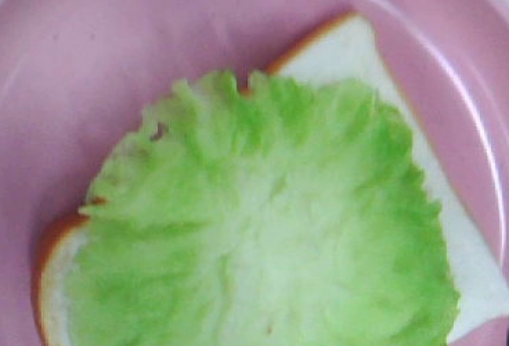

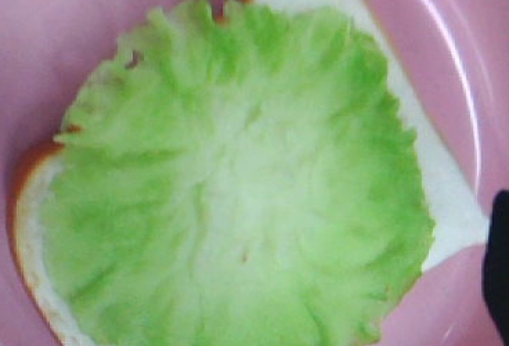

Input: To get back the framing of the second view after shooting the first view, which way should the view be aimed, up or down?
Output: Down.
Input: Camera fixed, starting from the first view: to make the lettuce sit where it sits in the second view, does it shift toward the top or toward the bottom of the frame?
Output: Toward the top.
